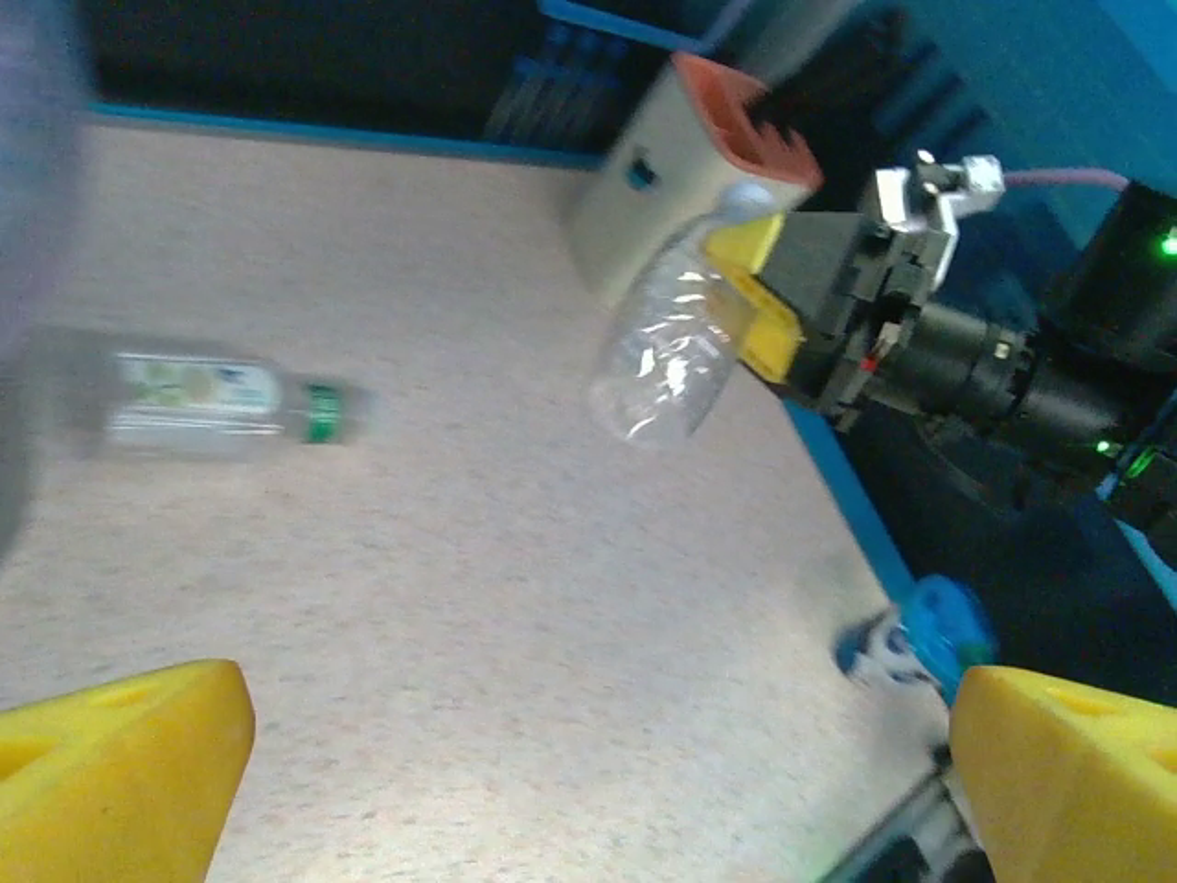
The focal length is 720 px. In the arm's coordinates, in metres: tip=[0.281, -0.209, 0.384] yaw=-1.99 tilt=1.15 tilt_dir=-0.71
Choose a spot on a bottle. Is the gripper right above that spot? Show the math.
Bottle: pixel (113, 394)
Spot straight below the gripper: (209, 860)
Gap right in the picture ≈ -0.115 m
Gap up in the picture ≈ 0.209 m
Picture right, in the arm's axes = (cos(yaw), sin(yaw)) = (cos(-1.99), sin(-1.99)) = (-0.407, -0.913)
Picture up, in the arm's axes = (-sin(yaw), cos(yaw)) = (0.913, -0.407)
Move = gap right × picture right + gap up × picture up = -0.115 × (-0.407, -0.913) + 0.209 × (0.913, -0.407) = (0.238, 0.020) m
New position = tip + move = (0.281, -0.209) + (0.238, 0.020) = (0.519, -0.189) m
Length of the move = √(0.238² + 0.020²) = 0.239 m
Lined up (within 0.02 m)? 0.239 ≥ 0.02, so no
